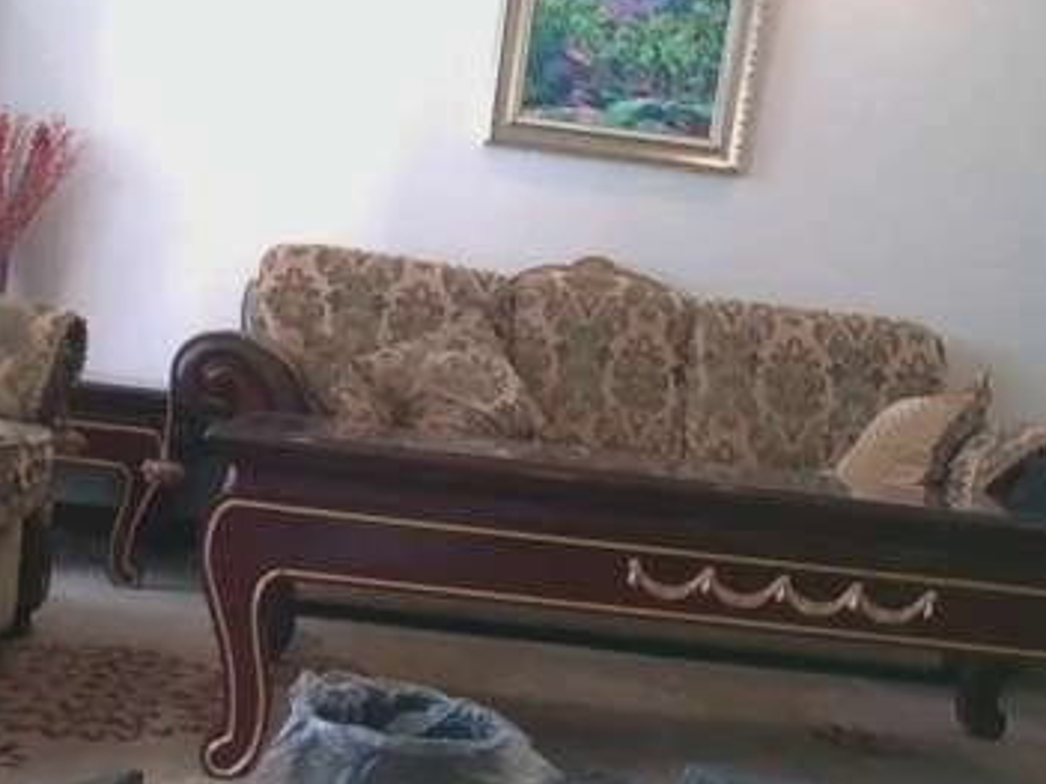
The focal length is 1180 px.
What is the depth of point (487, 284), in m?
3.337
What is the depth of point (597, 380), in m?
3.311
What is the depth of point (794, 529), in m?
1.631
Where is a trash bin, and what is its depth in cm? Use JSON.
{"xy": [394, 773], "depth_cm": 108.9}
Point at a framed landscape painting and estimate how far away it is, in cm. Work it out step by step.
Pixel: (627, 61)
Endpoints: (504, 33), (755, 66)
Span in pixels = √((755 - 504)² + (66 - 33)²) = 253 px
True span ≈ 76.2 cm
Depth = focal length × true span / span in pixels = 1180 × 76.2 / 253 = 355.4 cm
